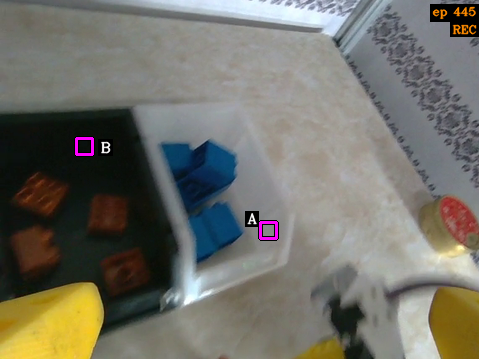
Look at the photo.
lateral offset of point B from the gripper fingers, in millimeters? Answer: 170 mm to the left
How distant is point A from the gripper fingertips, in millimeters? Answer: Approx. 263 mm
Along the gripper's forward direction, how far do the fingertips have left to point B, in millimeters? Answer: Approx. 221 mm
